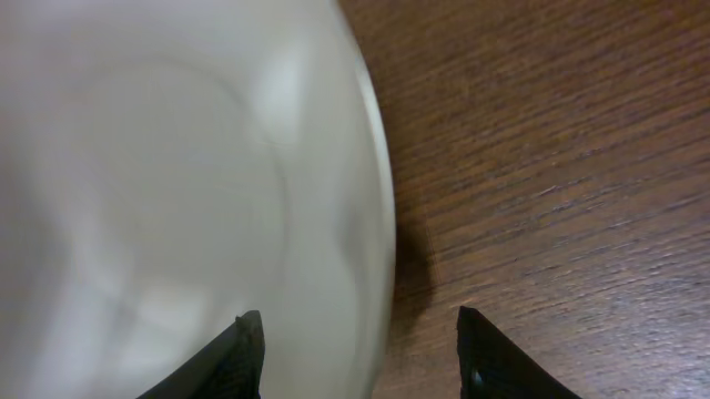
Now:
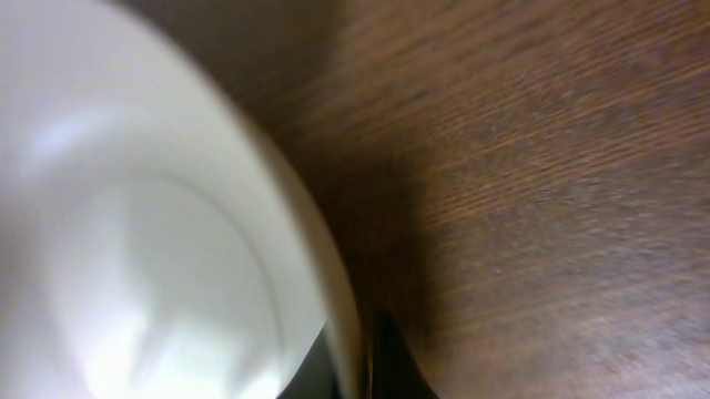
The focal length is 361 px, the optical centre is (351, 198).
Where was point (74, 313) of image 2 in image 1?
out of view
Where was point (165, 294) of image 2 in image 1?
out of view
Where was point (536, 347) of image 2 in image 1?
out of view
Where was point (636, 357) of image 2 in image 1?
out of view
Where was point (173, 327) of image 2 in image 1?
out of view
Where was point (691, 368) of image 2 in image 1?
out of view
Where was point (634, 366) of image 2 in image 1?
out of view
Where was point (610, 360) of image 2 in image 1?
out of view
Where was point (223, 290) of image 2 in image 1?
out of view
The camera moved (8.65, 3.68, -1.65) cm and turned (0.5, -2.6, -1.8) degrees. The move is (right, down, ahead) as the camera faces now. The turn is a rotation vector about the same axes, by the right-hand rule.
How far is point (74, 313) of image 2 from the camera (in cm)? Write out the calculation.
Match in image 1: out of view, so can't triangulate
Estimated depth ≈ 14.5 cm
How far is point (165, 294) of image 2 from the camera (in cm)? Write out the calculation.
Match in image 1: out of view, so can't triangulate
Estimated depth ≈ 13.0 cm
